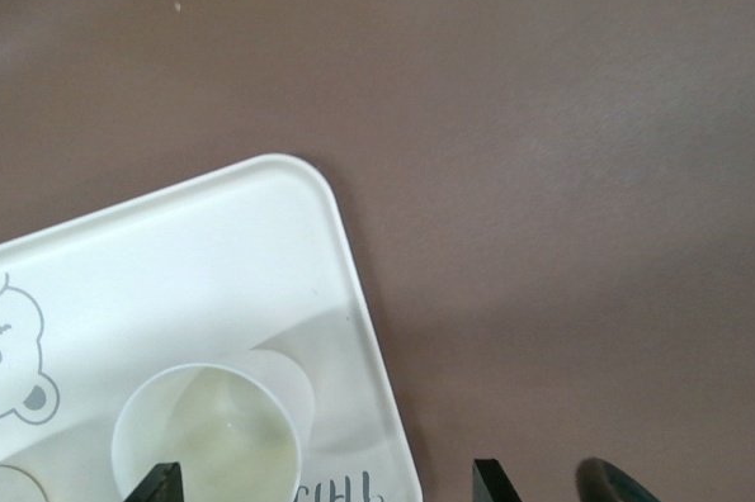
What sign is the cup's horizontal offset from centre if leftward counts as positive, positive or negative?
positive
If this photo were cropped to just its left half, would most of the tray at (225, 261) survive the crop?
yes
